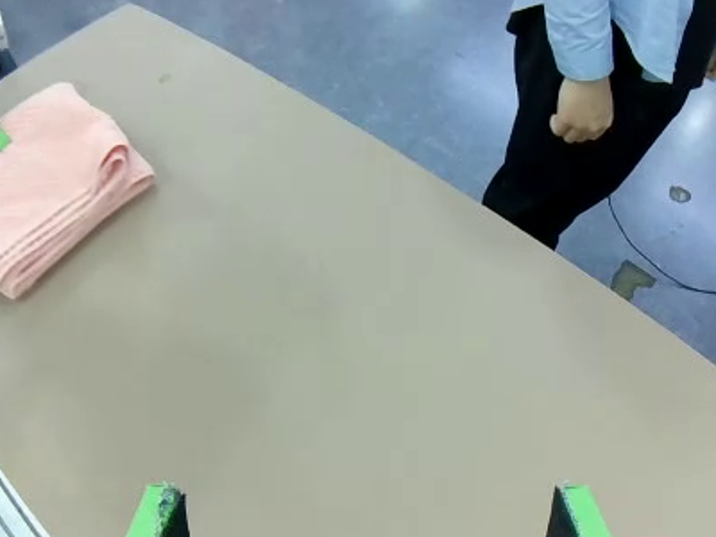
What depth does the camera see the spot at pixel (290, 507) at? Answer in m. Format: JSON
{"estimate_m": 0.558}
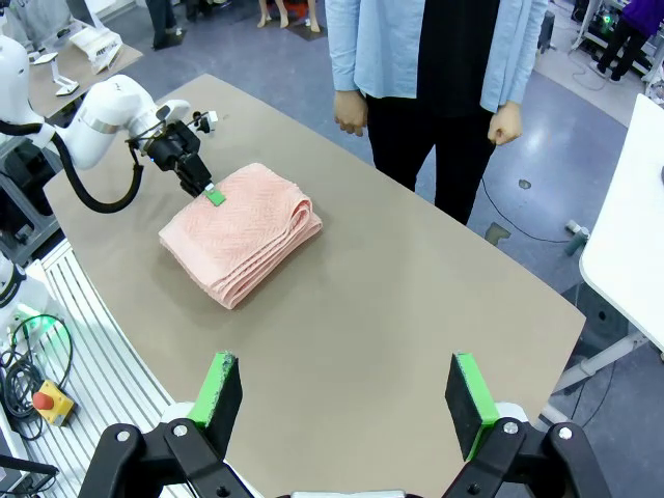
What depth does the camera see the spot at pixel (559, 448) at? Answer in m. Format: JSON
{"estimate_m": 0.077}
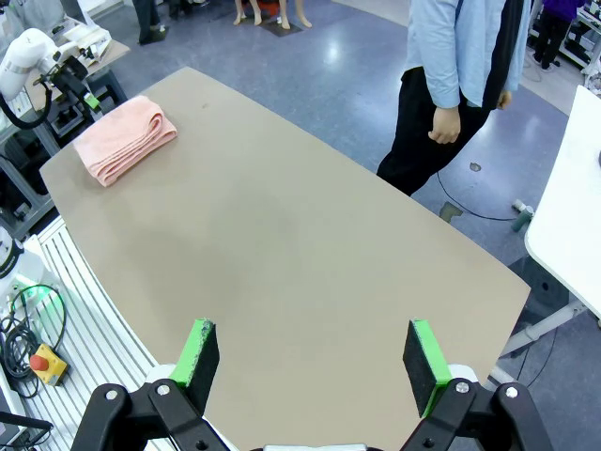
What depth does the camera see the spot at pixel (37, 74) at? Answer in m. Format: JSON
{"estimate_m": 1.465}
